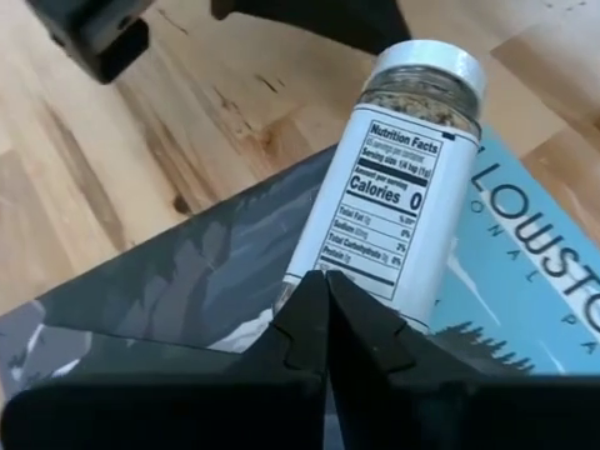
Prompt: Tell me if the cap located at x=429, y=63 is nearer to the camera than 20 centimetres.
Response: Yes

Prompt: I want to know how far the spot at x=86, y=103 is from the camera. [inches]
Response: Roughly 6.7 inches

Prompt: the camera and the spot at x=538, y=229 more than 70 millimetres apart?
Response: Yes

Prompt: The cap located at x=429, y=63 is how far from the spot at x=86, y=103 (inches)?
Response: Roughly 5.4 inches

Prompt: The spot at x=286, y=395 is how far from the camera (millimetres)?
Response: Roughly 34 millimetres

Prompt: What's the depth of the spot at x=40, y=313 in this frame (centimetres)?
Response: Roughly 13.6 centimetres

